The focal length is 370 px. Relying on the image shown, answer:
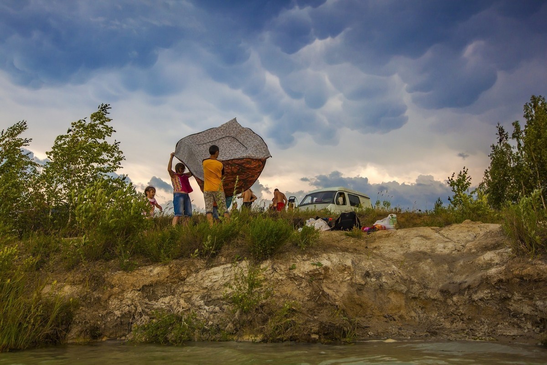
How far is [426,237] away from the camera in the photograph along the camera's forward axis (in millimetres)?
7668

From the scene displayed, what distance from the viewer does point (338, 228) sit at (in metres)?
9.11

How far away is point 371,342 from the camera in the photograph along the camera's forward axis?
4984 mm

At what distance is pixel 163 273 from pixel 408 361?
4.18 metres

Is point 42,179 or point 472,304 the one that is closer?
point 472,304

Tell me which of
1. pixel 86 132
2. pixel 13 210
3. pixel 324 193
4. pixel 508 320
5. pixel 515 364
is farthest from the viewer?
pixel 324 193

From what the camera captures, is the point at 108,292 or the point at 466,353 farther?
the point at 108,292

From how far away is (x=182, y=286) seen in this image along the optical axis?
6207mm

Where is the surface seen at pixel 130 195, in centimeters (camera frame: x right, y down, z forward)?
(-276, 24, 716)

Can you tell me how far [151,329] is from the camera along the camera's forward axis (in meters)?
5.29

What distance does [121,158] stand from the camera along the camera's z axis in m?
11.2

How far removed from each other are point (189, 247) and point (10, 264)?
2.88 meters

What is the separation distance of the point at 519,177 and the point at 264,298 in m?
26.4

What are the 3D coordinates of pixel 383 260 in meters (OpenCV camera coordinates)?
(1.99, 1.41, 6.74)

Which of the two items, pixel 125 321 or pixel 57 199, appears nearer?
pixel 125 321

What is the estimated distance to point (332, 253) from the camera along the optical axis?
6.69 metres

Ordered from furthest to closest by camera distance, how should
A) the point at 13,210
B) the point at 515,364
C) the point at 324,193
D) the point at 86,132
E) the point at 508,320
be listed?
the point at 324,193 → the point at 86,132 → the point at 13,210 → the point at 508,320 → the point at 515,364

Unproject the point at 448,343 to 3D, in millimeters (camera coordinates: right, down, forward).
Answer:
(2271, 2088, 4836)

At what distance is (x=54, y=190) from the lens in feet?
31.8

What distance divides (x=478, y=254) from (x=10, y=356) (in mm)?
7181

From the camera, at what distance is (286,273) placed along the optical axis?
6.20 m

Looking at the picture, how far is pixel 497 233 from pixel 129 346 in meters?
6.63

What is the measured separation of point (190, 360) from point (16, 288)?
3.45m
